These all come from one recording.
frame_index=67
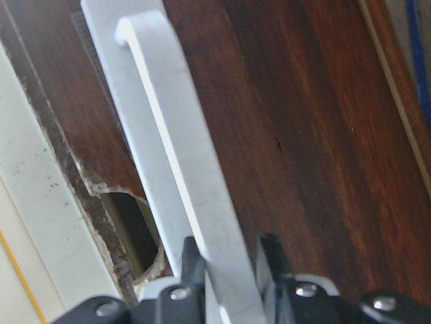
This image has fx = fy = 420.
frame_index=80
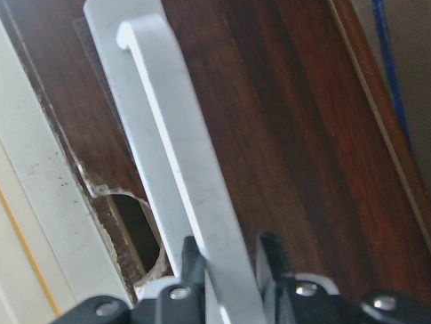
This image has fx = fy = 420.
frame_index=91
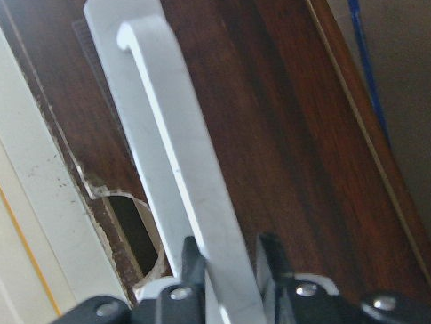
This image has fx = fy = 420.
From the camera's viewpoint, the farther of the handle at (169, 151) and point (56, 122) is point (56, 122).
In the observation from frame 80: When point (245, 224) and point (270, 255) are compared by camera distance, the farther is point (245, 224).
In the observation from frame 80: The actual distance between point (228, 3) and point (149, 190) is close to 15.0 cm.
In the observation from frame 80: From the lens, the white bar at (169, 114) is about 13.2 cm away.
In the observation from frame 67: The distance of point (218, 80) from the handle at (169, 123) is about 9.9 cm.
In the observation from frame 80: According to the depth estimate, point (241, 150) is 25.7 cm from the camera.
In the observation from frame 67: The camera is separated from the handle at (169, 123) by 13.2 cm.
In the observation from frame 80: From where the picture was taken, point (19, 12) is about 22.4 cm away.
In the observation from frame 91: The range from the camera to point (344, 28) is 28.6 cm.
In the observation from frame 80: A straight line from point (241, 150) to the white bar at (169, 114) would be 12.9 cm long.
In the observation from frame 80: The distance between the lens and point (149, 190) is 15.6 cm.
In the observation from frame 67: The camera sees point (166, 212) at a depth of 15.6 cm.
